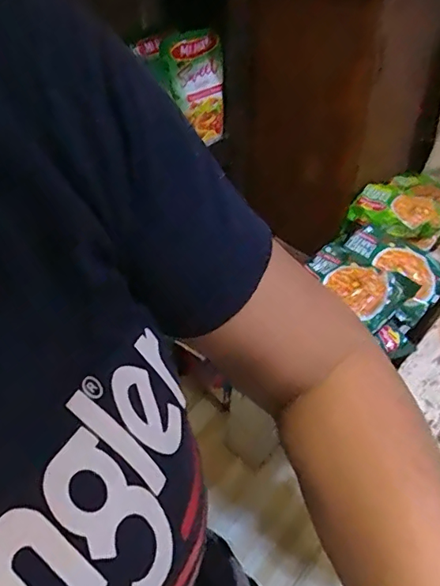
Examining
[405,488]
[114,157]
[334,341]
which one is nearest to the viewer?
[114,157]

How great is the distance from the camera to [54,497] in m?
0.168

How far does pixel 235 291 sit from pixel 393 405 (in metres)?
0.100

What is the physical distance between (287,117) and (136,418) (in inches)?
28.22

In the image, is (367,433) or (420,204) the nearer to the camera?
(367,433)

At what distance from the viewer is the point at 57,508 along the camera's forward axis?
0.549ft

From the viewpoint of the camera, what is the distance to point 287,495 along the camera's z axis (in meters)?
0.855

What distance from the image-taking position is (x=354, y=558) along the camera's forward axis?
249 millimetres

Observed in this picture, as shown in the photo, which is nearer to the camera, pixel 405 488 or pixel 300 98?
pixel 405 488

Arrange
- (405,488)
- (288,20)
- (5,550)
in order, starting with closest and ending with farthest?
(5,550), (405,488), (288,20)

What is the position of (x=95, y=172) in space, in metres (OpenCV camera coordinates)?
(-0.048, -0.047, 0.186)

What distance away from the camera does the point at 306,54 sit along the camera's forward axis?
0.726 m

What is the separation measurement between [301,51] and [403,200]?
278 mm

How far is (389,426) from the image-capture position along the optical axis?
25.4 cm

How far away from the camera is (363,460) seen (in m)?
0.249

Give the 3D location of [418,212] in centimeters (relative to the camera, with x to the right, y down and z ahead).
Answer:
(29.6, -12.4, 74.6)

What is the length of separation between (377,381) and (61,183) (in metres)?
0.188

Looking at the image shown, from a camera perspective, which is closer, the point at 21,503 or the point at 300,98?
the point at 21,503

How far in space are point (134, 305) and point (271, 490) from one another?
742 millimetres

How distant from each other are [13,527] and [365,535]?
15.2 centimetres

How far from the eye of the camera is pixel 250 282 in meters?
0.248

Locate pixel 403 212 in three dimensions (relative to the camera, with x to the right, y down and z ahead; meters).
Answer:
(0.275, -0.123, 0.748)

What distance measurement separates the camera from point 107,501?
0.568ft
